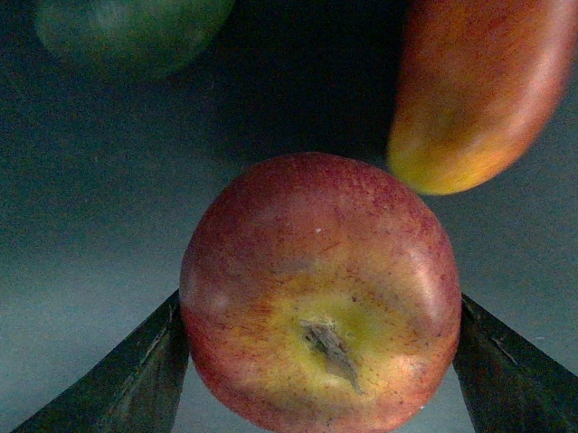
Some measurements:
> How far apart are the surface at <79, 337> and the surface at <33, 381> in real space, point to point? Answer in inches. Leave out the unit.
1.5
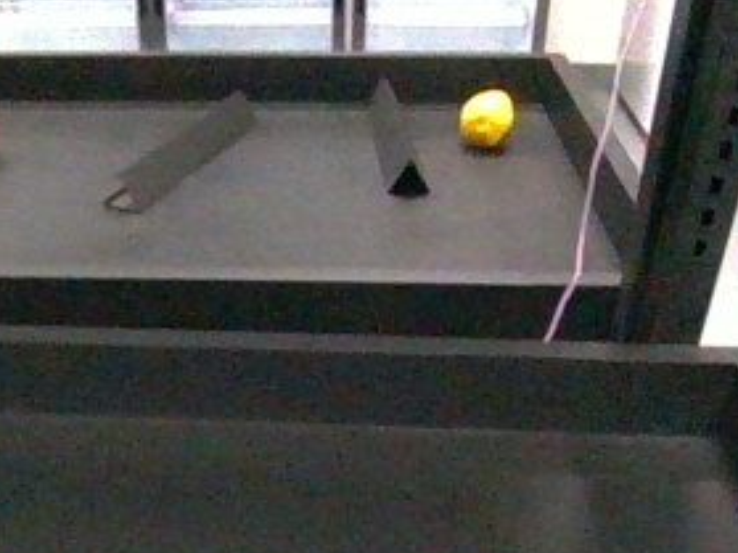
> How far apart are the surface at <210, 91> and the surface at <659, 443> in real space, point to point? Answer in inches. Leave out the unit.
35.6
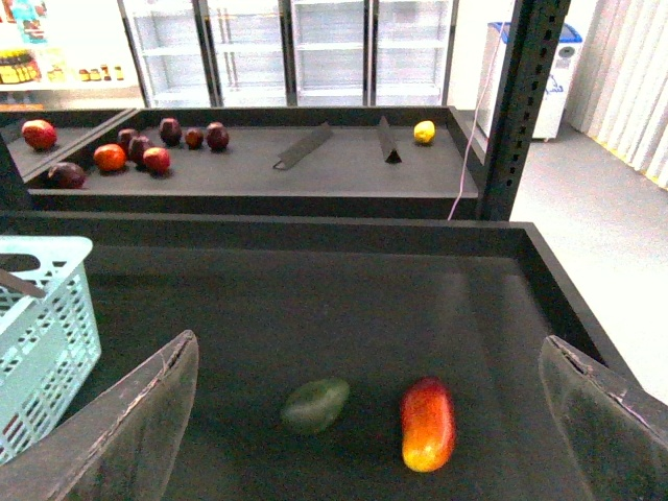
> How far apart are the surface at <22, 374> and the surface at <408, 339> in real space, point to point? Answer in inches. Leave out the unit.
19.7
